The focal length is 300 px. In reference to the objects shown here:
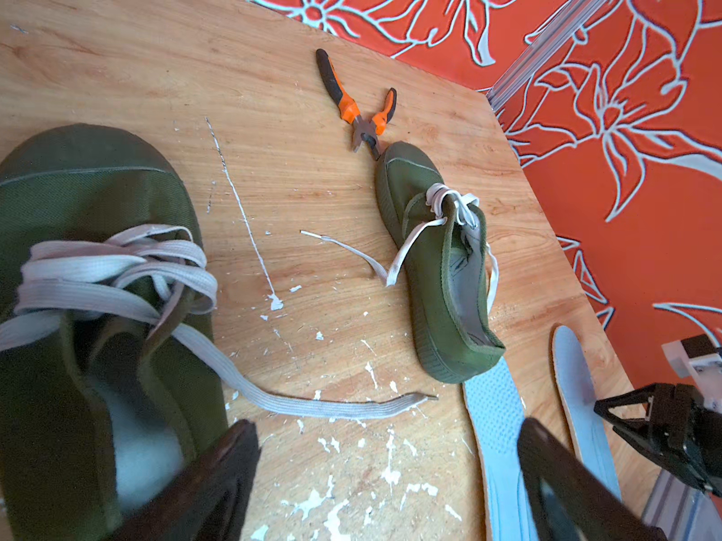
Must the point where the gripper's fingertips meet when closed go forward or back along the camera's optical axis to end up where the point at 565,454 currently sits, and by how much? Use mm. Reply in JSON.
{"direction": "back", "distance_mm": 23}

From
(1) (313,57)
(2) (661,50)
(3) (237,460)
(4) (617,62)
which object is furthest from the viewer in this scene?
(4) (617,62)

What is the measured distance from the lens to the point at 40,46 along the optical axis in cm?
24.6

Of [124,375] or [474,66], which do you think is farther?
[474,66]

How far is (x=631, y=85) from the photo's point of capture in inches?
19.39

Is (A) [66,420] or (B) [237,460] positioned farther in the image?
(A) [66,420]

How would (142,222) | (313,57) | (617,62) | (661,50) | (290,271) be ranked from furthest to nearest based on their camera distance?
(617,62)
(661,50)
(313,57)
(290,271)
(142,222)

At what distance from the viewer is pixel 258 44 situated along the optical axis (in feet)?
1.187

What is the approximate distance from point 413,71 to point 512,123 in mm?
304

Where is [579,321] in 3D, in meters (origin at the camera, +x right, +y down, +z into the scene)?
(0.362, 0.079, 0.476)

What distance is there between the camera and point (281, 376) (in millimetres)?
235

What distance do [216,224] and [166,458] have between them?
0.159 m

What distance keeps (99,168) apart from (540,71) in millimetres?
773

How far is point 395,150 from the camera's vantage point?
351mm

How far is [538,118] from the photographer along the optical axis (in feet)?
2.073

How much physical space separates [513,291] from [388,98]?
1.034ft

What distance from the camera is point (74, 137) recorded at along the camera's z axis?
0.642ft

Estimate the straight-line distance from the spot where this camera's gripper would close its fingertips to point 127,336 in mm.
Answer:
122

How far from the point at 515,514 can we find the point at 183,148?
1.391ft

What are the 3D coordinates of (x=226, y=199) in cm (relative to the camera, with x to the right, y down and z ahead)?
(-11.3, -5.8, 26.9)

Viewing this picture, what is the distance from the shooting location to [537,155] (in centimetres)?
64.3

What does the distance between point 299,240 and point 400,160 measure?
0.490 feet

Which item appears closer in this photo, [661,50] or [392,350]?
[392,350]

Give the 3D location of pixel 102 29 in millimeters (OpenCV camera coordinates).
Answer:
(-221, -194, 275)

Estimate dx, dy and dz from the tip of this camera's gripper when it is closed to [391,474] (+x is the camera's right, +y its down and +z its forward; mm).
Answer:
(17, 105, 148)

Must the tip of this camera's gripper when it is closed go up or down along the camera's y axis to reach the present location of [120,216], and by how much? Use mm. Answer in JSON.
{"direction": "up", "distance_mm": 76}

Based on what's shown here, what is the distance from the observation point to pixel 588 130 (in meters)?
0.557
